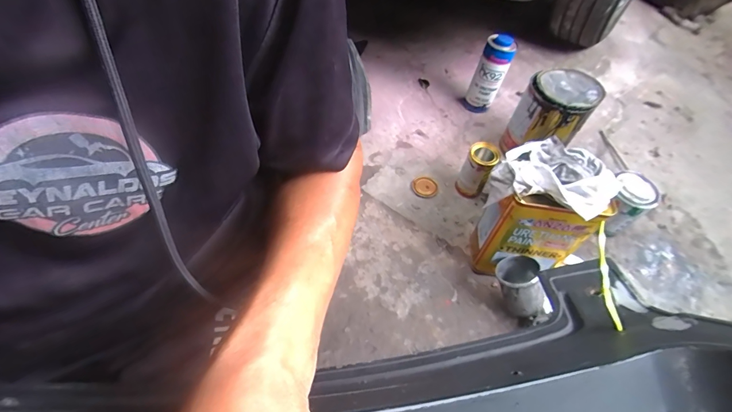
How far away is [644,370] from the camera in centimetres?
21.7

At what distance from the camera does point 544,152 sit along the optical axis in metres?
0.61

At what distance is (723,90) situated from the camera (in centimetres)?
121.3

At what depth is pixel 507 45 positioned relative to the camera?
3.003 feet

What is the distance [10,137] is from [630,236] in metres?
1.05

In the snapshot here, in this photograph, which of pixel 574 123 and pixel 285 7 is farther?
pixel 574 123

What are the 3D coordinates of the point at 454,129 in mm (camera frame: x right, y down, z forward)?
(259, -225, 1022)

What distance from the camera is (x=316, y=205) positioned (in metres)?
0.29

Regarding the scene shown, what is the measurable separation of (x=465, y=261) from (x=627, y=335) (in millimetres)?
520

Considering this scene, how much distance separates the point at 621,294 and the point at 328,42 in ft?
1.05

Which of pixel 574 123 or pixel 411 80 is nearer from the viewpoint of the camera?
pixel 574 123

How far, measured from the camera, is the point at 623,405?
209 millimetres

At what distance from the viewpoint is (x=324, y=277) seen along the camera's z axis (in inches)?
9.69

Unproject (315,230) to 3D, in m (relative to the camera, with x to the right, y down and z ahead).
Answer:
(-0.039, 0.019, 0.269)

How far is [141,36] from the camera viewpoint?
0.17 metres

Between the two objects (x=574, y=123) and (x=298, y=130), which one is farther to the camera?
(x=574, y=123)

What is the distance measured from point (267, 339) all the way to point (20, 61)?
0.16 m

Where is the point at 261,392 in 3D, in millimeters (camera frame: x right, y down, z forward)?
(-49, 87, 163)

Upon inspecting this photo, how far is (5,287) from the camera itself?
0.673 feet

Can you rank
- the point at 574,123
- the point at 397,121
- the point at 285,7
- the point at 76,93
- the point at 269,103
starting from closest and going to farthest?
the point at 76,93
the point at 285,7
the point at 269,103
the point at 574,123
the point at 397,121

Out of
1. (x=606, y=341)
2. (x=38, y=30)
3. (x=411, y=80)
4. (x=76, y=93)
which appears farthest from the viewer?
(x=411, y=80)

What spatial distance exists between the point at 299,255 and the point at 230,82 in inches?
4.66

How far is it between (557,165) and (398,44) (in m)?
0.96
